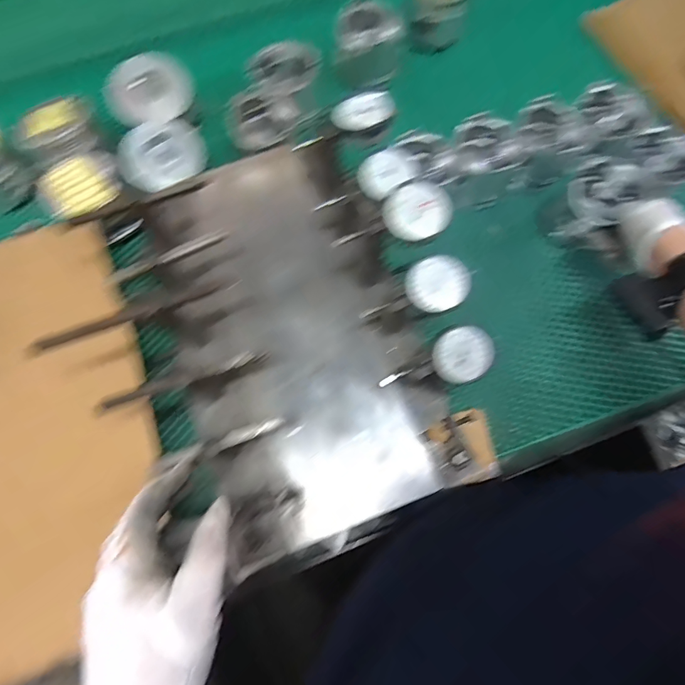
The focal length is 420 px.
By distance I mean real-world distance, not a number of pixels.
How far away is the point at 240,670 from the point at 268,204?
0.501m

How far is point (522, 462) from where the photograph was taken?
1.730 ft

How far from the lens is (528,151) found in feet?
2.001

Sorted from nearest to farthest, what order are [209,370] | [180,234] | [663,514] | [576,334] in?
[663,514], [209,370], [180,234], [576,334]

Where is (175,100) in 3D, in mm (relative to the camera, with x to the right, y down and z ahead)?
(-245, -355, 614)

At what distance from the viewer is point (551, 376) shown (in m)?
0.573

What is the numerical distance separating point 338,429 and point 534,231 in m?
0.452

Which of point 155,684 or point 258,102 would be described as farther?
point 258,102

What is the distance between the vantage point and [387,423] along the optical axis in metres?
0.415

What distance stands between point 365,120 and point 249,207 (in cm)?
15.6

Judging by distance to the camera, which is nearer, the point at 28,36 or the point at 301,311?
the point at 301,311

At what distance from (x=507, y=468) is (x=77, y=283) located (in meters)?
0.604

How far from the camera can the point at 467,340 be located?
1.256 feet

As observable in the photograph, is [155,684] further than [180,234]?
No

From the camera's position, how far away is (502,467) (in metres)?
0.515

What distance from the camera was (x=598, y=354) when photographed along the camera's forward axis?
580 mm

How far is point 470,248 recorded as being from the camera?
0.596 meters

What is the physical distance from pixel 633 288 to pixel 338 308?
1.019 feet

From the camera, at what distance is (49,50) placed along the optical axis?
0.699m

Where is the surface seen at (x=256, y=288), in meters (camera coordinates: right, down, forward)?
(-0.095, -0.060, 0.468)

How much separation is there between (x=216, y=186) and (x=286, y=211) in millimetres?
83

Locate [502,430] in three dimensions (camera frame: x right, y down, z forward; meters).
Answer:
(0.206, 0.114, 0.541)

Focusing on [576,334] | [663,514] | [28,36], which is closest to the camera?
[663,514]
